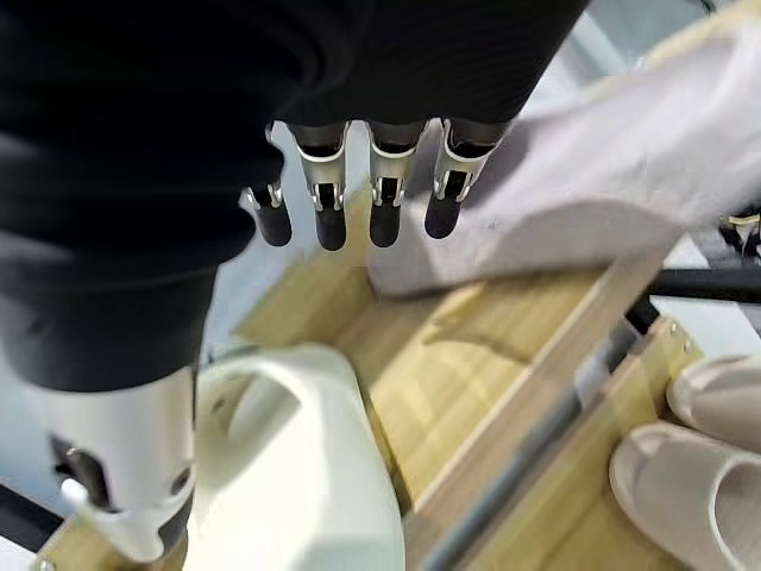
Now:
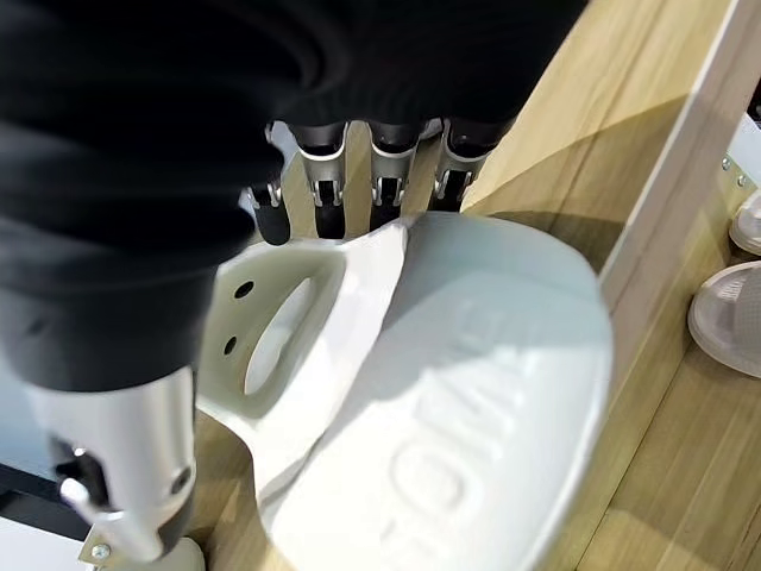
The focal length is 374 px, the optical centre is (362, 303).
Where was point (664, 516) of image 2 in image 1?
out of view
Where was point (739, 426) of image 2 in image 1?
[638, 567]
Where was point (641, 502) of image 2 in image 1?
out of view
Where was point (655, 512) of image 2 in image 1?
out of view
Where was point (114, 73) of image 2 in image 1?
on the gripper
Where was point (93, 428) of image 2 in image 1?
on the gripper
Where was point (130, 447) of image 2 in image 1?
on the gripper
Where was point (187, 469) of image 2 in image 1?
on the gripper
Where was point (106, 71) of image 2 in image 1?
on the gripper
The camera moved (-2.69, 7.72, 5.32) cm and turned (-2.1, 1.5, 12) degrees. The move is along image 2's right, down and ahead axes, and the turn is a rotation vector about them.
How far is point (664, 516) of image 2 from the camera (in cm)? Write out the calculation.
Match in image 1: out of view, so can't triangulate
Estimated depth ≈ 33.0 cm
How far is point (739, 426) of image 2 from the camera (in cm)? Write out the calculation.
Match in image 1: (638, 567)
Lens distortion: small
With the camera's turn undone = (638, 567) rotated by (2.1, -1.5, -12) degrees = (663, 483)
Shift in x = 663 − 739 = -76 px
Pixels from centre = 663 − 362 = 301 px
Depth = (focal length × move right − pixels from centre × move ahead) / shift = (374 × (-2.69) − 301 × 5.32) / (-76) = (-1006.06 − 1601.32) / (-76) = -2607.38 / (-76) = 34.3 cm
